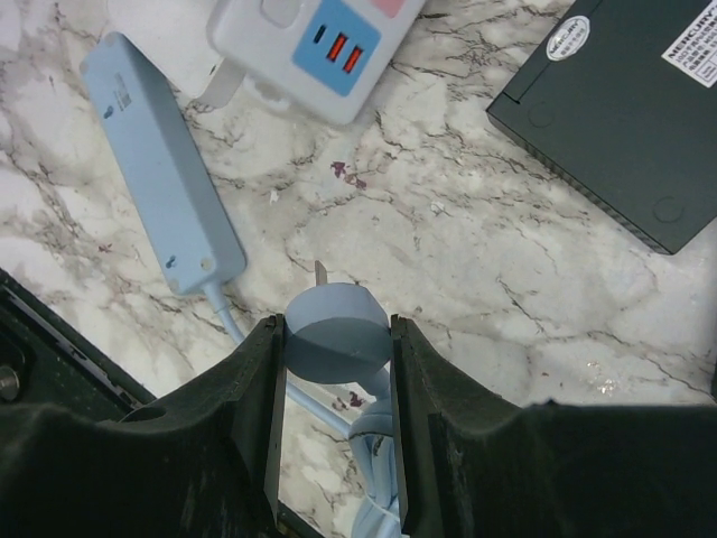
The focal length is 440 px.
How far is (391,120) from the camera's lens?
23.8 cm

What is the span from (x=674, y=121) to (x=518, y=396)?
0.465ft

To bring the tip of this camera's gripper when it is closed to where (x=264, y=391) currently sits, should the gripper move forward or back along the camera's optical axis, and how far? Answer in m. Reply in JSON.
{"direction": "back", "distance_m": 0.050}

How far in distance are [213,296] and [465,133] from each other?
17.1 centimetres

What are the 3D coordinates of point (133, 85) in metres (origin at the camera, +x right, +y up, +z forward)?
(-0.141, 0.115, 0.269)

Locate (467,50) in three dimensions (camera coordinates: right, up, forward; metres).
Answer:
(0.053, 0.112, 0.221)

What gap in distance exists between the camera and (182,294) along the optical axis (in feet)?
0.873

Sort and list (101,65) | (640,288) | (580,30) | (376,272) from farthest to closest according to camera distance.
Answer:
(101,65)
(376,272)
(640,288)
(580,30)

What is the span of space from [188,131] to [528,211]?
214mm

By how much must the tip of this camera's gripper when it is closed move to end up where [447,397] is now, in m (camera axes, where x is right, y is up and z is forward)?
(0.022, -0.004, -0.068)

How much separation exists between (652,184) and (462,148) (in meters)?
0.088

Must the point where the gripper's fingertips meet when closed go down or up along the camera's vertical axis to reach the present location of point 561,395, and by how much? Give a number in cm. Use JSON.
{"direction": "down", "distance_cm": 4.2}

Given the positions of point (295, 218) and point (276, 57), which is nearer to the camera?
point (276, 57)

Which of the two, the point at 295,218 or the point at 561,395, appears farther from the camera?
the point at 295,218

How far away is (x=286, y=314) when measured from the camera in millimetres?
143

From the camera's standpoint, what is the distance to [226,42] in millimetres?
186

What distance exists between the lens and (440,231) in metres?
0.234

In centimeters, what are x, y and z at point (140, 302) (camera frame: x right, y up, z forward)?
(-16.2, -2.2, 31.8)

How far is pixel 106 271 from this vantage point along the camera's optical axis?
328mm

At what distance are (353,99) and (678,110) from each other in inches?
5.55

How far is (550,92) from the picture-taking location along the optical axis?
0.610 ft

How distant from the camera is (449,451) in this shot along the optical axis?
52 millimetres

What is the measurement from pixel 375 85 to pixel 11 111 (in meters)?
0.317

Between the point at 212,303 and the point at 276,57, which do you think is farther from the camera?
the point at 212,303

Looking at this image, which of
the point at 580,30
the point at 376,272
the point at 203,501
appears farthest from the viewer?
the point at 376,272

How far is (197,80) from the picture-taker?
25.6 centimetres

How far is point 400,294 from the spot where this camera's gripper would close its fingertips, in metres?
0.100
